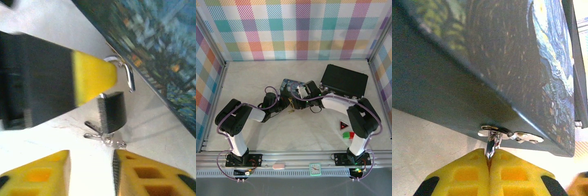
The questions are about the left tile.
Prompt: Which one is farther, camera-wise: pixel x=183, y=63 or pixel x=29, y=14?
Response: Pixel x=29, y=14

Prompt: Which one is farther, camera-wise: the key at x=103, y=137 or the padlock at x=114, y=109?
Response: The key

Prompt: Which one is farther, camera-wise: pixel x=96, y=55 or pixel x=158, y=140?
Response: Pixel x=96, y=55

